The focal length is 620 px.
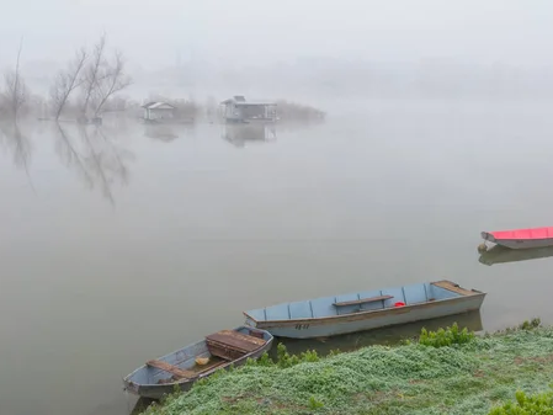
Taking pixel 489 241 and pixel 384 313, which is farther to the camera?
pixel 489 241

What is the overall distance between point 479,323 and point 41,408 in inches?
408

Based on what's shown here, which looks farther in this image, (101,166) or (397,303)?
(101,166)

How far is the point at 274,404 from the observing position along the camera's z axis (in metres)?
9.22

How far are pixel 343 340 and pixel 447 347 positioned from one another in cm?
358

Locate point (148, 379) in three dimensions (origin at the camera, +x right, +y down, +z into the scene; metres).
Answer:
(-2.39, 3.22, 11.68)

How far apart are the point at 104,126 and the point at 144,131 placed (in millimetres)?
10145

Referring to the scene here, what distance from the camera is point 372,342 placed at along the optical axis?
14426 mm

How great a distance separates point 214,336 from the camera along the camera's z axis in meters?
13.1

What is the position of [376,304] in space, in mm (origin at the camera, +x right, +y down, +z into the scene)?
(2494, 2432, 15556)

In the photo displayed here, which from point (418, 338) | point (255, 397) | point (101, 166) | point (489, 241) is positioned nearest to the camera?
point (255, 397)

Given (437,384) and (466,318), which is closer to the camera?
(437,384)

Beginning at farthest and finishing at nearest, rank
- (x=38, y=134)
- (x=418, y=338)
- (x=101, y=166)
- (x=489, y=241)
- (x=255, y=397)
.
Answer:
(x=38, y=134)
(x=101, y=166)
(x=489, y=241)
(x=418, y=338)
(x=255, y=397)

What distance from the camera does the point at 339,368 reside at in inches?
399

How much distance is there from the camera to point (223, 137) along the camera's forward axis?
2381 inches

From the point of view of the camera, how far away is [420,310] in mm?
14969

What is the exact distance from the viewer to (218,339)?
1292 cm

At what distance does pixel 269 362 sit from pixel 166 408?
2413 millimetres

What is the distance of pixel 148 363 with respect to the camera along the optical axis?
11741mm

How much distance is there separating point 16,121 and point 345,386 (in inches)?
3118

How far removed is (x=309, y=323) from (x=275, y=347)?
94cm

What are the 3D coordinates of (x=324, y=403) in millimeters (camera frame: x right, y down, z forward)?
(703, 2865, 9111)

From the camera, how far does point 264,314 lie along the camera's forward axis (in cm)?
1447
